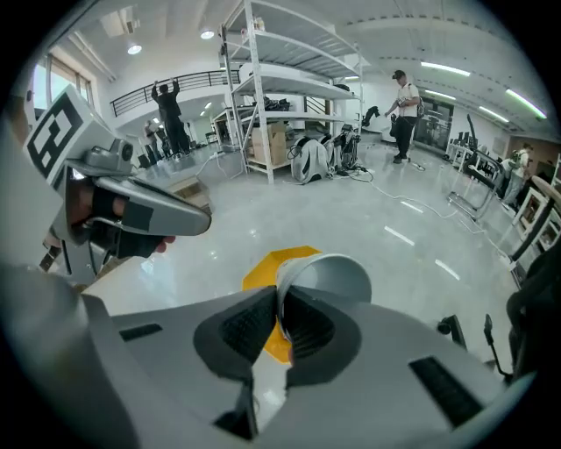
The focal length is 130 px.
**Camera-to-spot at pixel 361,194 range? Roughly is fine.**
103 cm

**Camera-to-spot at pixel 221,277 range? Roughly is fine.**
57 cm

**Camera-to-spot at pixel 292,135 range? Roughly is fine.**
187 cm

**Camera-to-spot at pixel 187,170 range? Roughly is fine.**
124 cm

